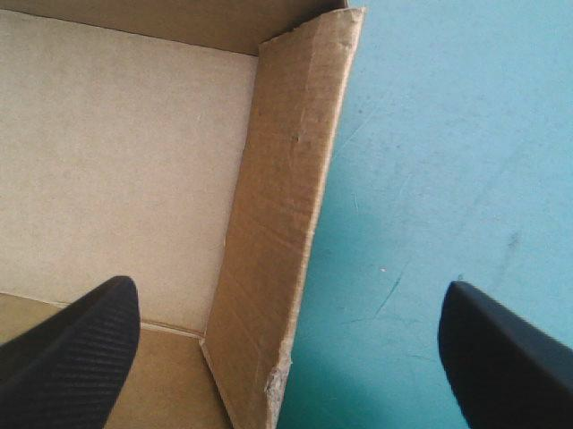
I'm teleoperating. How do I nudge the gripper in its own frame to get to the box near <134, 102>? It's 93 millimeters left, 30 millimeters up and 167 millimeters forward.
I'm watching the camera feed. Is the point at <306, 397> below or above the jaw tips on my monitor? The point at <306, 397> appears below the jaw tips in the picture.
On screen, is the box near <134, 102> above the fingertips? Yes.
